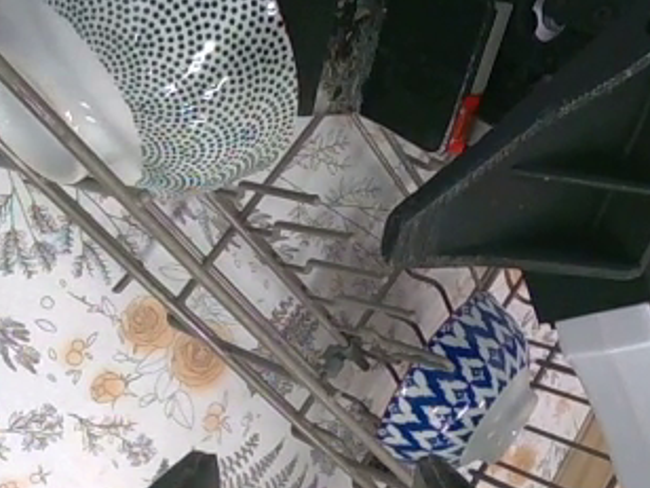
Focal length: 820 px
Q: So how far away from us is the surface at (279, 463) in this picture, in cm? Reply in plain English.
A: The camera is separated from the surface at (279, 463) by 51.1 centimeters.
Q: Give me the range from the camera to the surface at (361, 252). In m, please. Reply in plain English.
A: From the viewpoint of this photo, the surface at (361, 252) is 0.526 meters away.
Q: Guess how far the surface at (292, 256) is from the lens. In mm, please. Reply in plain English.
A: The surface at (292, 256) is at a depth of 488 millimeters.
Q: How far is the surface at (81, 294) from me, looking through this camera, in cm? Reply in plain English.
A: The camera is separated from the surface at (81, 294) by 40.7 centimeters.
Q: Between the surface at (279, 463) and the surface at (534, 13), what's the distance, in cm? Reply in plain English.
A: The distance from the surface at (279, 463) to the surface at (534, 13) is 34.5 centimeters.
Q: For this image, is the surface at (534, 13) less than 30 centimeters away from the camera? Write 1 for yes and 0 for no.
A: 1
